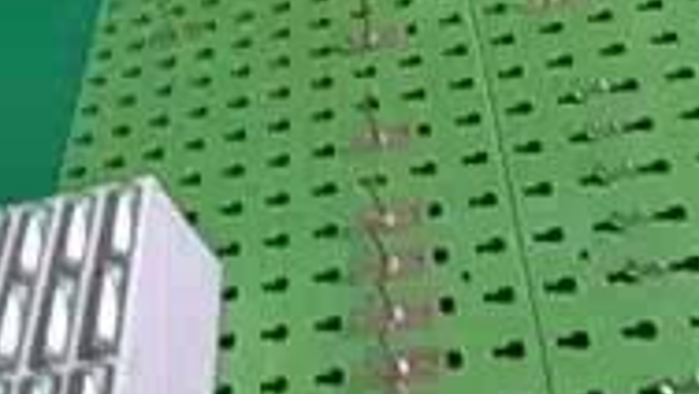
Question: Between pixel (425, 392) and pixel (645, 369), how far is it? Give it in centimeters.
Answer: 16.5 cm or so.

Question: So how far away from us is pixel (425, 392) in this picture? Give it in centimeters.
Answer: Estimated at 64.4 cm.

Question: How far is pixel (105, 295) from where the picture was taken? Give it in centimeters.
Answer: Close to 58.3 cm.

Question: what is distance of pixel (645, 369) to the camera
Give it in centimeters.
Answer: 60.9 cm.

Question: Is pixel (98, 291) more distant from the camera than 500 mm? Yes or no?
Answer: Yes

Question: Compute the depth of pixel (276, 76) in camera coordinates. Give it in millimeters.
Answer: Looks like 911 mm.

